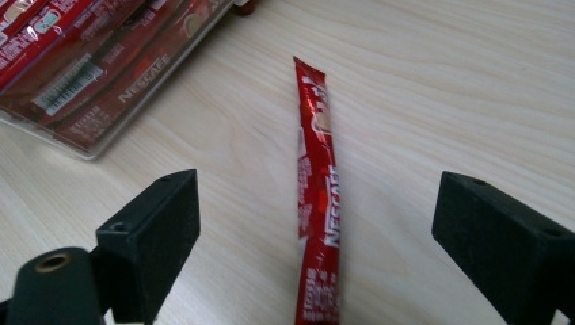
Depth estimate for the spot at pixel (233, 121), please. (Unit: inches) Looks like 7.2 in.
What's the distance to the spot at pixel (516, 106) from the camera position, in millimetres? 171 mm.
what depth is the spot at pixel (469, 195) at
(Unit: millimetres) Roughly 80 mm from the viewpoint.
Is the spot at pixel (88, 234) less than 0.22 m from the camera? Yes
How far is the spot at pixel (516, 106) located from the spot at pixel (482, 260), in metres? I'd say 0.140 m.
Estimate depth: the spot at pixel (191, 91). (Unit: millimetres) 196 mm.
